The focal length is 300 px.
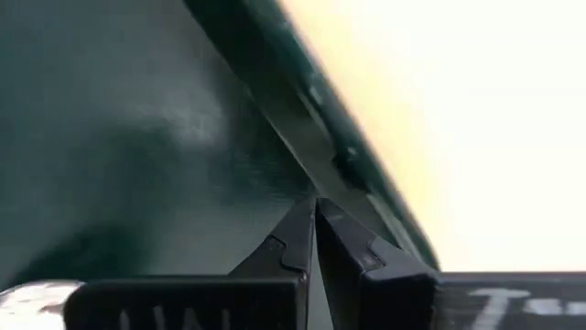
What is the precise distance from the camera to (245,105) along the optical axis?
111 millimetres

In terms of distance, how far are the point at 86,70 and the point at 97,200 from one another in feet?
0.152

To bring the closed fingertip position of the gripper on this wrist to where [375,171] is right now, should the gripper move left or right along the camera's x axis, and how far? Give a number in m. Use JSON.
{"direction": "right", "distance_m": 0.024}

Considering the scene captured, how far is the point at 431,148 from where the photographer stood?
12.7 centimetres

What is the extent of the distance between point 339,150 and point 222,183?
4.8cm

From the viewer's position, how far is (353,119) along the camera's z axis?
0.116m

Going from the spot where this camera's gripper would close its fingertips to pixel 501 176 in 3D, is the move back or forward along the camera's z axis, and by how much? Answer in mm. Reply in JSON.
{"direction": "forward", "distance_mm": 28}

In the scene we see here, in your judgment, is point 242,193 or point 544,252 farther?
point 544,252

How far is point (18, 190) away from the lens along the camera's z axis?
4.07 inches

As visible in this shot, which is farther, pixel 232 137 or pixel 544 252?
pixel 544 252

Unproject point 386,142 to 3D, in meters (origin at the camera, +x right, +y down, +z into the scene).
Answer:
(0.039, -0.010, 0.121)

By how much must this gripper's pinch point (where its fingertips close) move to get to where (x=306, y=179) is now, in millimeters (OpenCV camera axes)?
(-4, -13, 13)

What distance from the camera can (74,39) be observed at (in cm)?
9.7

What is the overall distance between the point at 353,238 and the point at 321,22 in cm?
7.8

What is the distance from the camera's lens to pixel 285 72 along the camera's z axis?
10.8 centimetres

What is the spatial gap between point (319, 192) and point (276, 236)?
0.172ft

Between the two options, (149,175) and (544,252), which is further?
(544,252)

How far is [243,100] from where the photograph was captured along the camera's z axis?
4.34 inches

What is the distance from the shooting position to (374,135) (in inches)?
4.69

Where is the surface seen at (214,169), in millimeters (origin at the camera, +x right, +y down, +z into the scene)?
(-30, 1, 115)

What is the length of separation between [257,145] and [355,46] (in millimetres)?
53

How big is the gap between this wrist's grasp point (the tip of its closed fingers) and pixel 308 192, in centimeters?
1.7

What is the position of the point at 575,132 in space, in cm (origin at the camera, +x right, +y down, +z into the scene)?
(13.1, -1.6, 13.5)

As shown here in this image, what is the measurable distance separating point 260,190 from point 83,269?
7.6 cm

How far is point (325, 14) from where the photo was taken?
109 mm
